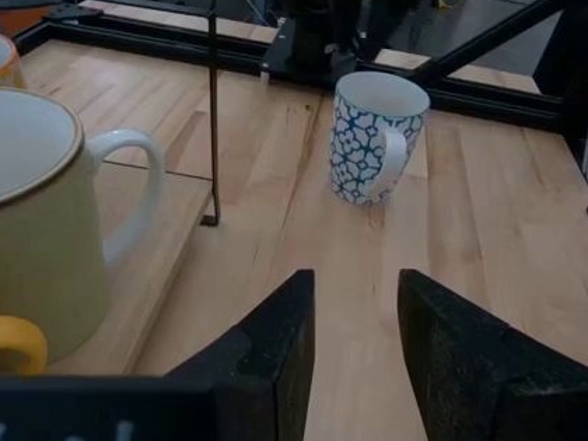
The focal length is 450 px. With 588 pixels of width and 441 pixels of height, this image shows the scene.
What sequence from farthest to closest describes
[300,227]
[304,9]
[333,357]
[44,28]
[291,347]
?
[44,28]
[304,9]
[300,227]
[333,357]
[291,347]

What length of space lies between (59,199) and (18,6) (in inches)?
81.83

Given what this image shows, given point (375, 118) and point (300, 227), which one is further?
point (300, 227)

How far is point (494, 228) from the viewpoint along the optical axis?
0.441m

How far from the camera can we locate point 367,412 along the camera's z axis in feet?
0.956

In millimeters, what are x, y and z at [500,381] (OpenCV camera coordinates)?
(27, 21, 58)

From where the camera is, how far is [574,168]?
0.540 m

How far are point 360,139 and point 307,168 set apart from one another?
10.2 centimetres

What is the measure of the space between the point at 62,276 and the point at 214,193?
180mm

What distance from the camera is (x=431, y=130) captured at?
0.570 m

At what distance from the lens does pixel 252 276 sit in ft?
1.202

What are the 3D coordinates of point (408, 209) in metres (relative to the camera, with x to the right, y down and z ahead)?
(0.115, -0.011, 0.450)

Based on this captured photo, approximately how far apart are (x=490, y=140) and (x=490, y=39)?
4.88 inches

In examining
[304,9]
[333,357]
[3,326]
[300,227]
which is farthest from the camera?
[304,9]

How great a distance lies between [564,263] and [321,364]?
263mm

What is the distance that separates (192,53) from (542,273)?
51.5 centimetres

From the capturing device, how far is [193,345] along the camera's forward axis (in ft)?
1.039

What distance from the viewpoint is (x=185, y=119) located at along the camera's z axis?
52.7cm

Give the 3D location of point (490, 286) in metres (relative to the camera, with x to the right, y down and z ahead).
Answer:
(0.171, 0.057, 0.382)

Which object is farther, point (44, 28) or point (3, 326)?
point (44, 28)

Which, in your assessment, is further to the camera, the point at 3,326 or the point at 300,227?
the point at 300,227

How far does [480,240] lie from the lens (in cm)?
42.6

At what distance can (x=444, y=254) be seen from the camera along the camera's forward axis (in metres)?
0.406
